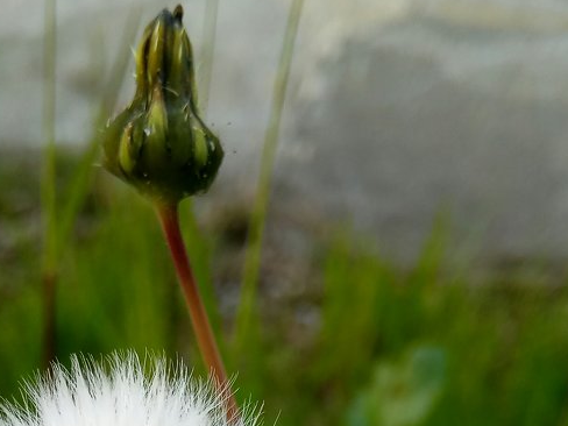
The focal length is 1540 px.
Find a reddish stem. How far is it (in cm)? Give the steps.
Location: (197, 306)
Edge pixels: (162, 204), (234, 420)
Span in the image = √((234 − 162)² + (420 − 204)²) = 228 px
True span ≈ 1.7 cm
Depth = focal length × true span ÷ span in the image = 1540 × 1.7 ÷ 228 = 11.5 cm
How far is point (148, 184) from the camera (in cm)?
11.9
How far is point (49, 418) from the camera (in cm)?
11.5
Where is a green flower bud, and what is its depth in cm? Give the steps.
Location: (163, 120)
Edge pixels: (163, 11), (163, 201)
Span in the image = 201 − 11 = 190 px
True span ≈ 1.5 cm
Depth = focal length × true span ÷ span in the image = 1540 × 1.5 ÷ 190 = 12.2 cm
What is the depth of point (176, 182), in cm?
11.9
